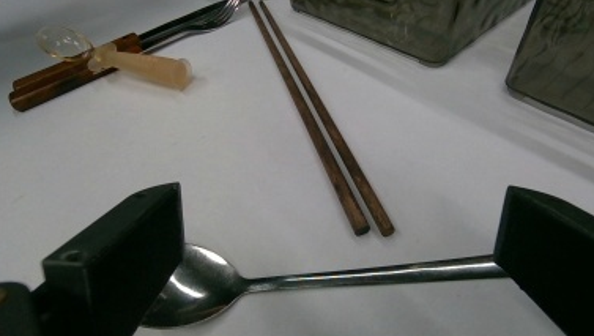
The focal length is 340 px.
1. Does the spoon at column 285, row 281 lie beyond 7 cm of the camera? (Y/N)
Y
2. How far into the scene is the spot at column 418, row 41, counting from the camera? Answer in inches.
8.3 in
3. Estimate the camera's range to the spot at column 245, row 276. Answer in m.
0.142 m
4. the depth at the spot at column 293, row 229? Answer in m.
0.153 m
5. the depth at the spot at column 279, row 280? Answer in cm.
13.8 cm
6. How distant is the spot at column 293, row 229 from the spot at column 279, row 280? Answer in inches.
0.9 in
